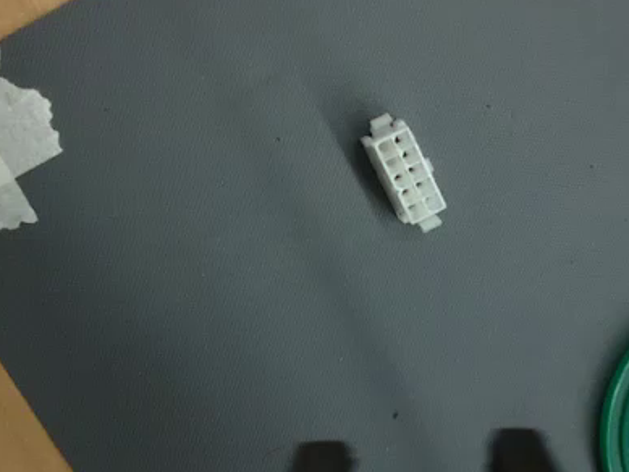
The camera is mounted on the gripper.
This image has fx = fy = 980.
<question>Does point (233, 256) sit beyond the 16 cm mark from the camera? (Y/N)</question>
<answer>Y</answer>
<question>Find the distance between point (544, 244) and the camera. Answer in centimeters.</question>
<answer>26.1 cm</answer>
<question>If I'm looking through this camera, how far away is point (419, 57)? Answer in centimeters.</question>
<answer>25.4 cm</answer>
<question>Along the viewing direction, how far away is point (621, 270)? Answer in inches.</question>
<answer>10.3 in</answer>
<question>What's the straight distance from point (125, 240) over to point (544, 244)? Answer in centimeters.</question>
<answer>11.1 cm</answer>
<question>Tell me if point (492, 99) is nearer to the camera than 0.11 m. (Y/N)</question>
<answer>N</answer>
